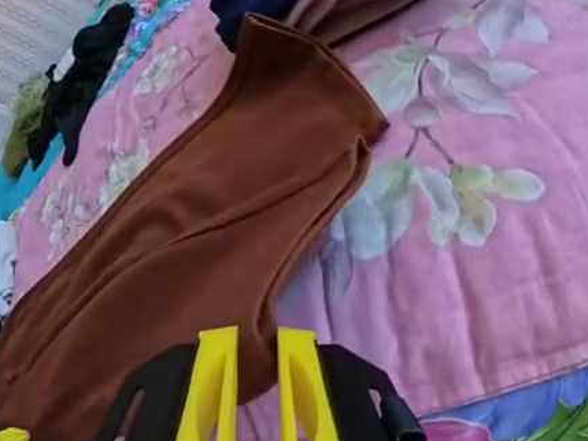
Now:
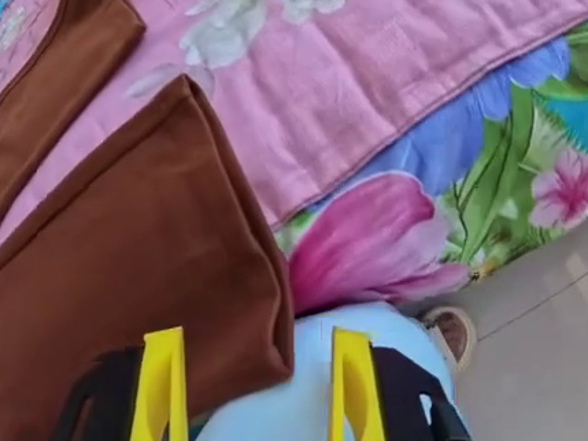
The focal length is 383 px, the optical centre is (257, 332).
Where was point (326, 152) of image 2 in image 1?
[425, 387]
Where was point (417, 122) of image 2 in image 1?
[503, 393]
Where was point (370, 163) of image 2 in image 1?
[456, 410]
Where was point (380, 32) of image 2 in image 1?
[505, 294]
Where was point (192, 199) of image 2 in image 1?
hidden
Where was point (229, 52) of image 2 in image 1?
[372, 243]
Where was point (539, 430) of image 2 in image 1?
out of view
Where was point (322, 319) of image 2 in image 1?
out of view
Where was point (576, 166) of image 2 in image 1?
out of view
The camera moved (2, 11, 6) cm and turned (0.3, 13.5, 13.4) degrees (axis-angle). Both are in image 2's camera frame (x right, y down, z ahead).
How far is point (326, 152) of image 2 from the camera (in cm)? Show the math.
Match in image 1: (425, 387)
Lens distortion: too large to triangulate
Estimated depth: about 18.4 cm
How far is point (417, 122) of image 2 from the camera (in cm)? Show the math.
Match in image 1: (503, 393)
Lens distortion: too large to triangulate
Estimated depth: about 16.2 cm
